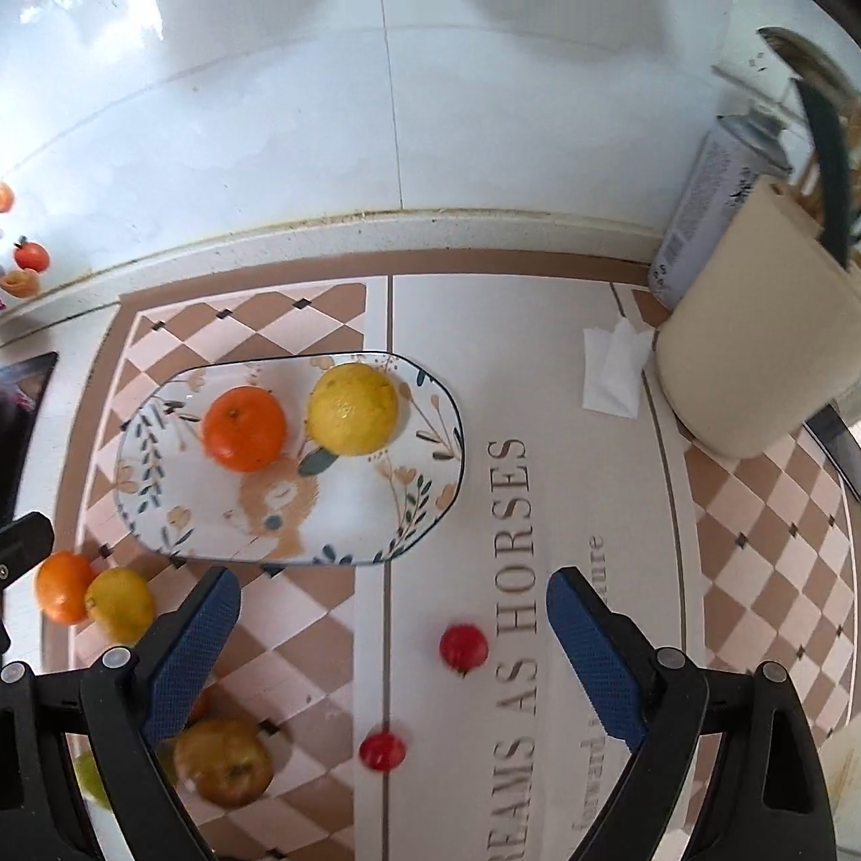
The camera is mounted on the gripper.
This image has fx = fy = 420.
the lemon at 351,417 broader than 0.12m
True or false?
False
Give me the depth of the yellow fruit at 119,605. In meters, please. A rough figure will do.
Roughly 0.24m from the viewpoint.
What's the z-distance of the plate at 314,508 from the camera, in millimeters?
I'd estimate 292mm.
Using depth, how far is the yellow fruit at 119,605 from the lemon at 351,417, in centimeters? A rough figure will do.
Approximately 21cm.
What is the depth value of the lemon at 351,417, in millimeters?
I'd estimate 260mm.
